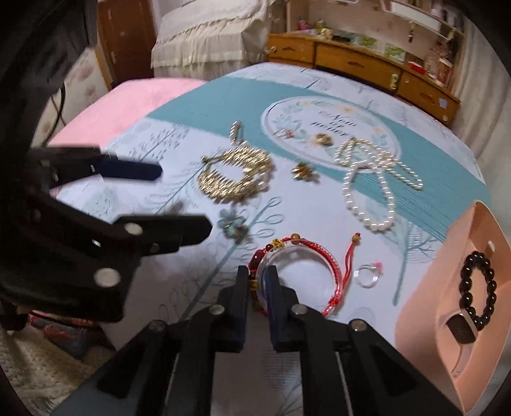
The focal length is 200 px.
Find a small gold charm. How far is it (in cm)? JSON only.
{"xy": [304, 172], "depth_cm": 18.0}
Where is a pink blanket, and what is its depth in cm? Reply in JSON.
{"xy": [133, 99], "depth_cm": 75.1}
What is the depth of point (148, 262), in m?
0.141
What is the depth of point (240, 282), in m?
0.103
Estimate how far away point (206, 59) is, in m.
1.101
